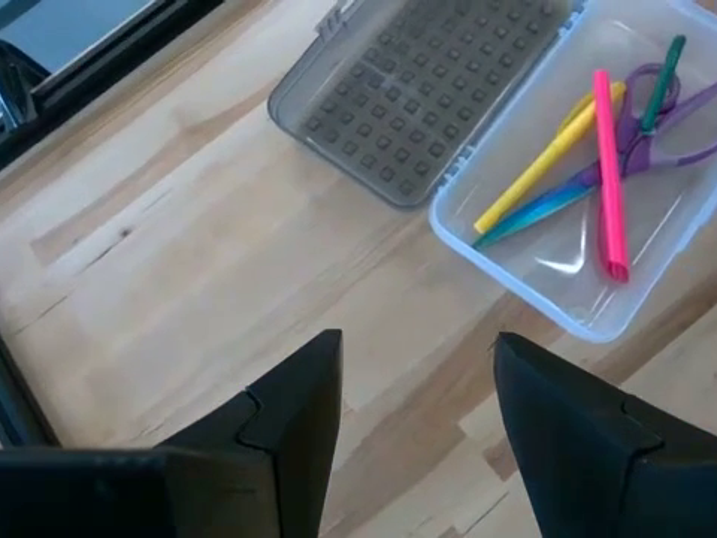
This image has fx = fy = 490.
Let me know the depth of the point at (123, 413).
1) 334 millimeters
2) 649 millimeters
1) 334 millimeters

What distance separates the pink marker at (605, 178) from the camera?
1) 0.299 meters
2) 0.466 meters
1) 0.299 meters

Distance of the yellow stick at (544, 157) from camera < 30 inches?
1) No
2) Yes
2) Yes

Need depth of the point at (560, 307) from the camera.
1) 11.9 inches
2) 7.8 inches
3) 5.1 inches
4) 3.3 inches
1) 11.9 inches

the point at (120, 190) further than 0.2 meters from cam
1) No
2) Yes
2) Yes

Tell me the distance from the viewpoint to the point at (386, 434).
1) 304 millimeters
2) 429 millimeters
1) 304 millimeters

